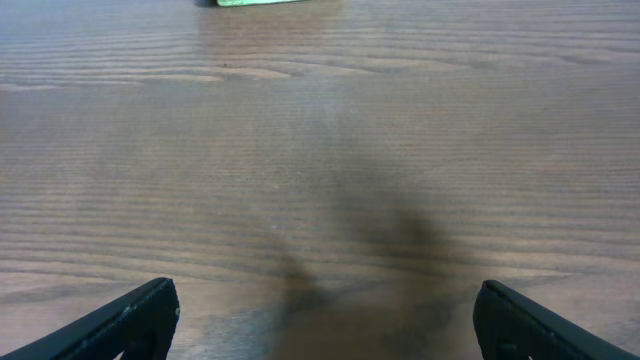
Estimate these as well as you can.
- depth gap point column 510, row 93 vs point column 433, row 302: 81 mm.
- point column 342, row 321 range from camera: 177 mm.
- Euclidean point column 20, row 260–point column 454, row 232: 278 mm.
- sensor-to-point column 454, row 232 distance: 201 mm.
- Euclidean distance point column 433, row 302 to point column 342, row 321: 52 mm.
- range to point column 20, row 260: 208 mm.
